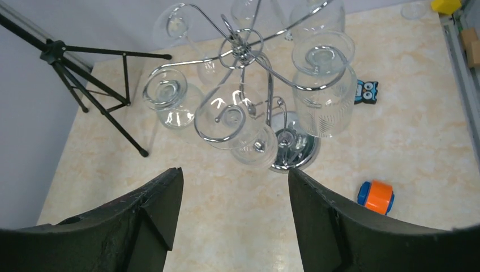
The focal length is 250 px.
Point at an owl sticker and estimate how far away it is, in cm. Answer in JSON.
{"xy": [367, 92], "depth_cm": 53.1}
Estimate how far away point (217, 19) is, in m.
0.712
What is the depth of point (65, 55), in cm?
88.0
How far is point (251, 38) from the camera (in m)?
0.300
